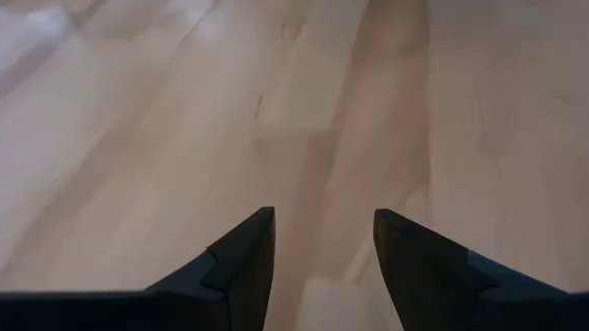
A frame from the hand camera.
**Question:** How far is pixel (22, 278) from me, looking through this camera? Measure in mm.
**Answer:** The estimated depth of pixel (22, 278) from the camera is 147 millimeters.

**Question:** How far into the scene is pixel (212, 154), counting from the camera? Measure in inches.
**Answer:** The range from the camera to pixel (212, 154) is 7.2 inches.

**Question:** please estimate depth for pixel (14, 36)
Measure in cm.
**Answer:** Pixel (14, 36) is at a depth of 30.6 centimeters.

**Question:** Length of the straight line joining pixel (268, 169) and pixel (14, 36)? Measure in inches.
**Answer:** The direct distance between pixel (268, 169) and pixel (14, 36) works out to 12.1 inches.

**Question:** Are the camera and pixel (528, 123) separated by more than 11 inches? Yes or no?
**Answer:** no

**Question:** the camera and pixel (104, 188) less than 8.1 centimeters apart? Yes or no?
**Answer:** no

